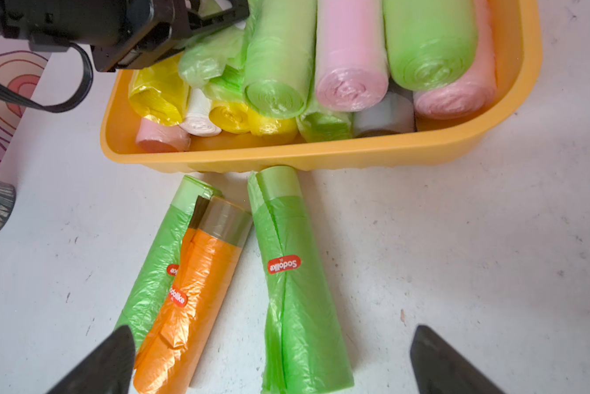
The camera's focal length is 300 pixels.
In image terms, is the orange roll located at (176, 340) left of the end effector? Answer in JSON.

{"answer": true}

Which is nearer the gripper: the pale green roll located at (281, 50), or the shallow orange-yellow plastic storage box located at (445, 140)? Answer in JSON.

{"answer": "shallow orange-yellow plastic storage box"}

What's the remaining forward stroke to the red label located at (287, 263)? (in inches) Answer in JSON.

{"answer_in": 4}

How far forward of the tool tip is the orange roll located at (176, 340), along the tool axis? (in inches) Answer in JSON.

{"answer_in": 3}

